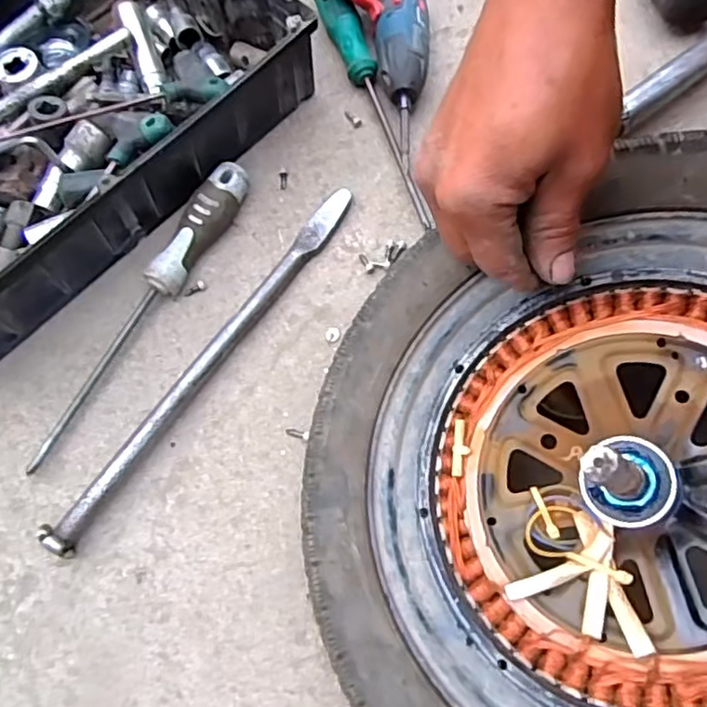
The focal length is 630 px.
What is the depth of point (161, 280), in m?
0.434
